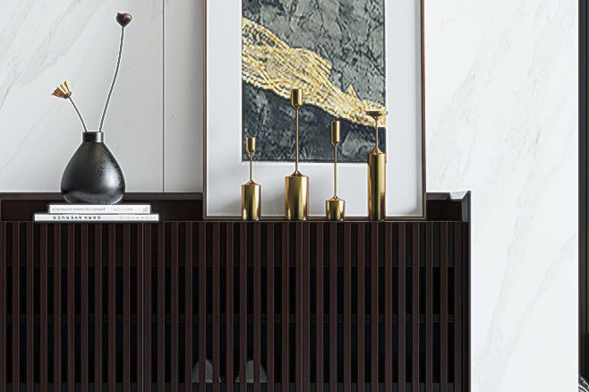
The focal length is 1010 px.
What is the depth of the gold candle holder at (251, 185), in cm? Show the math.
Edge pixels: (251, 136), (251, 221)
Physical size ≈ 22.1 cm
Size in the image = 221 - 136 = 85 px
Distance = focal length * physical size / size in the image = 1010 * 22.1 / 85 = 262.6 cm
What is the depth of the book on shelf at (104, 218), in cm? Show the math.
Edge pixels: (33, 218), (159, 218)
Physical size ≈ 30.8 cm
Size in the image = 159 - 33 = 126 px
Distance = focal length * physical size / size in the image = 1010 * 30.8 / 126 = 246.9 cm
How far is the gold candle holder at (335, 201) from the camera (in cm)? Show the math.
Edge pixels: (335, 119), (335, 221)
Physical size ≈ 26.3 cm
Size in the image = 221 - 119 = 102 px
Distance = focal length * physical size / size in the image = 1010 * 26.3 / 102 = 260.4 cm
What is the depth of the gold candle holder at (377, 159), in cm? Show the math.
Edge pixels: (376, 109), (377, 221)
Physical size ≈ 28.8 cm
Size in the image = sqrt((377 - 376)^2 + (221 - 109)^2) = 112 px
Distance = focal length * physical size / size in the image = 1010 * 28.8 / 112 = 259.7 cm
